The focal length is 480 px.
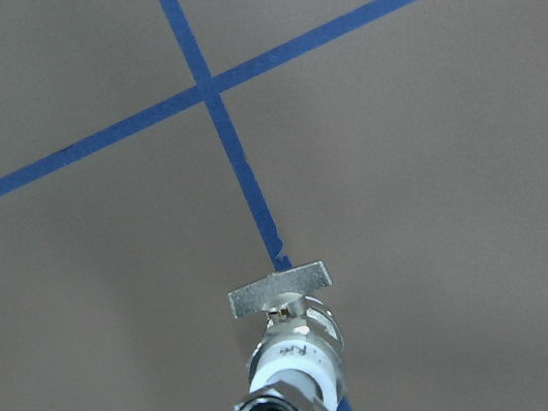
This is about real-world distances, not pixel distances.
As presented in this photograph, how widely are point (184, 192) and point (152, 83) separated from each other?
2.81 inches

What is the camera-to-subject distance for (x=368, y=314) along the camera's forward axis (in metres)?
0.28

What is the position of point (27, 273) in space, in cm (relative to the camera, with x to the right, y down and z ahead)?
(-16.3, 4.5, 31.3)

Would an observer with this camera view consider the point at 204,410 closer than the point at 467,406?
No

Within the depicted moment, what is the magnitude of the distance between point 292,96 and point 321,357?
0.15 meters

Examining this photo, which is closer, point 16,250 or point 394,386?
point 394,386

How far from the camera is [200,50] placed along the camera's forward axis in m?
0.29

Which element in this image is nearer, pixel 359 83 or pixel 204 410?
pixel 359 83

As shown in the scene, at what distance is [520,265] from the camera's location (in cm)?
27.2

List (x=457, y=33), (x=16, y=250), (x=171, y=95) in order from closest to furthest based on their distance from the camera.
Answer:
(x=457, y=33) → (x=171, y=95) → (x=16, y=250)

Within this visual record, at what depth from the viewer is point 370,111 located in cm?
27.8

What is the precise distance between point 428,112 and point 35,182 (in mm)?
250

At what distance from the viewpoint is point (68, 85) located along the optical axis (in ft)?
0.99

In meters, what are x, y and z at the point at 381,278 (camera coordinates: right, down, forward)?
(0.063, 0.043, 0.283)

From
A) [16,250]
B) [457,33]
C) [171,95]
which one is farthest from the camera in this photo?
[16,250]

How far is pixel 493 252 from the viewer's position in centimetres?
27.4

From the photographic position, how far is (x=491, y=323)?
276mm

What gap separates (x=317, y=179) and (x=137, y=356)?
0.16 m

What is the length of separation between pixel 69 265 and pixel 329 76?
0.20 m

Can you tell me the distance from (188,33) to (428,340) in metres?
0.23

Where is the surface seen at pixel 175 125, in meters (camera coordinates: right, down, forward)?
(-0.061, -0.050, 0.294)

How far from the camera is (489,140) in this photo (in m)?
0.27

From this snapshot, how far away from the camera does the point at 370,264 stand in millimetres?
283
